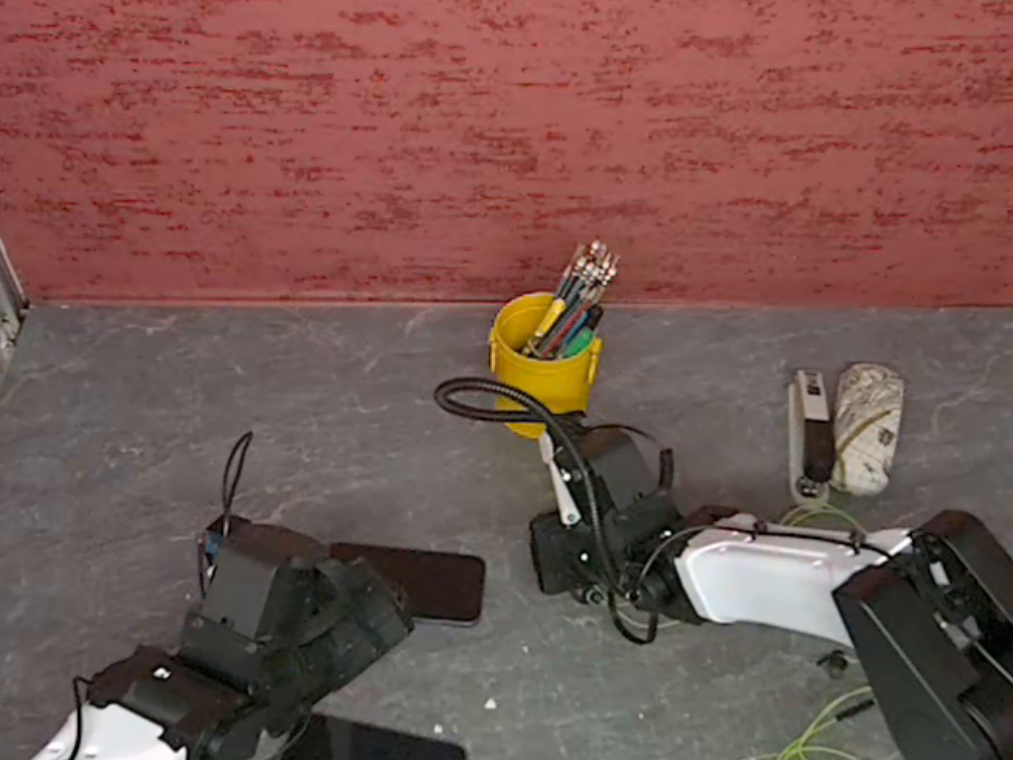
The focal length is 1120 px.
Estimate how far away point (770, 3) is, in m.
0.98
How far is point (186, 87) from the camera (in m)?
1.05
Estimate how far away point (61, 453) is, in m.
1.11
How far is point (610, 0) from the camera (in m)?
0.98
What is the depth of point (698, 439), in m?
1.14
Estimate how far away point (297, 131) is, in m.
1.09
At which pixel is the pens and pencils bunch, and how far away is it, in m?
(570, 323), 1.051 m
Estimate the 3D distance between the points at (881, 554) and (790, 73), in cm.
58.6
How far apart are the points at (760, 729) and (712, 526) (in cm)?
27.6
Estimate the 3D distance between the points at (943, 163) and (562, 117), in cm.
39.0
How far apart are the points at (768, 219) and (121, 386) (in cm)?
69.8
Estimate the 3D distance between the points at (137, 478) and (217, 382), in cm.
13.9
